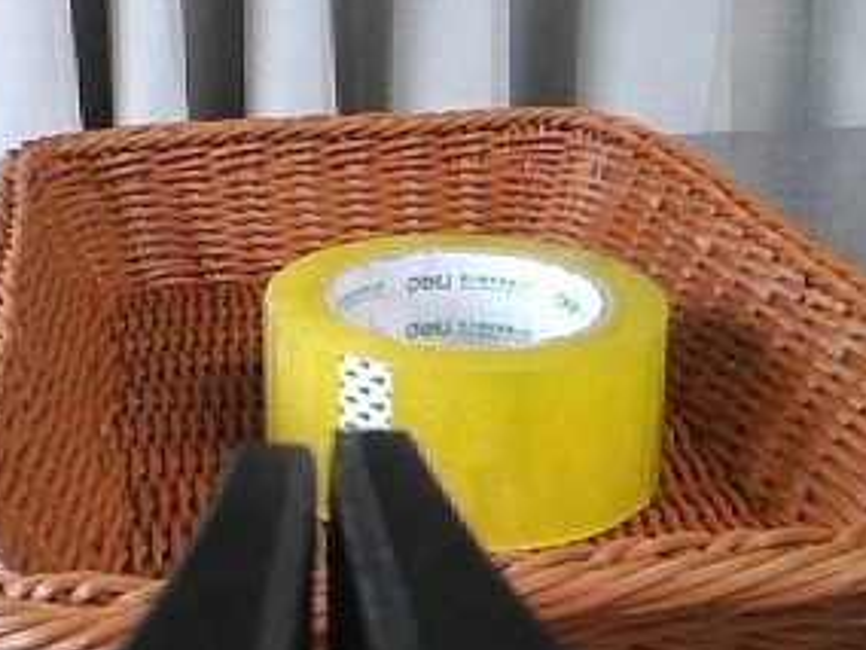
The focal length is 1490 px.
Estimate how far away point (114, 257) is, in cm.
54.5
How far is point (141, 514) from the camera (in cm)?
39.2
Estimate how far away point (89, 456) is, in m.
0.391
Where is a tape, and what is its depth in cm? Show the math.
Location: (388, 343)
Endpoints: (266, 392), (663, 392)
Size in the image = 663 - 266 = 397 px
Real size ≈ 10.3 cm
Distance from the camera = focal length × real size / size in the image = 1490 × 10.3 / 397 = 38.7 cm
